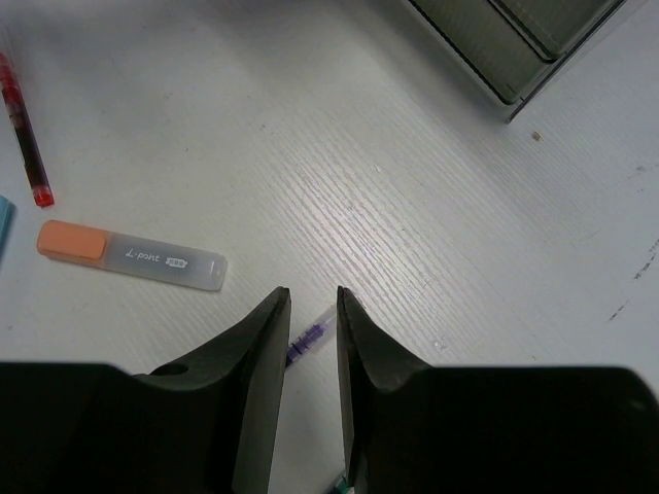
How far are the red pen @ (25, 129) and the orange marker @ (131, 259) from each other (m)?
Just about 0.122 meters.
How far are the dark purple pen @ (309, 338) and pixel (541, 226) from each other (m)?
Just about 0.168 meters.
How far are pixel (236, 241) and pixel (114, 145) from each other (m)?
Just about 0.108 meters.
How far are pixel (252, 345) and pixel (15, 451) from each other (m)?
Just about 0.061 meters.
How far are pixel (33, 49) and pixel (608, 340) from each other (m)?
Just about 0.435 meters.
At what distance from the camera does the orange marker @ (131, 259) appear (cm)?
Around 24.7 centimeters.
